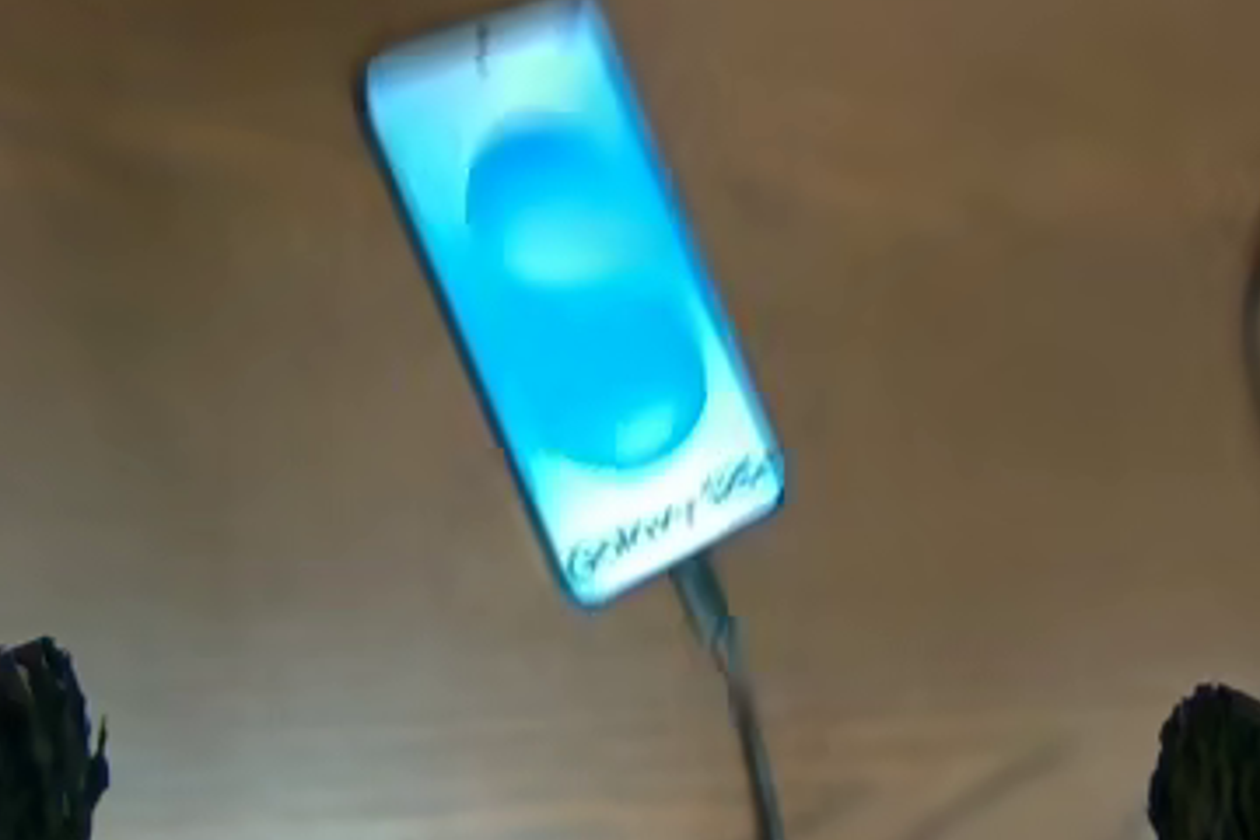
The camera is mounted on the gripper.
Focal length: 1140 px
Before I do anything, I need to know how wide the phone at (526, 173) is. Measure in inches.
approximately 2.9 in
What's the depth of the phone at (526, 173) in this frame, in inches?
approximately 12.4 in
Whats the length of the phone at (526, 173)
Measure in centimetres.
approximately 16.1 cm
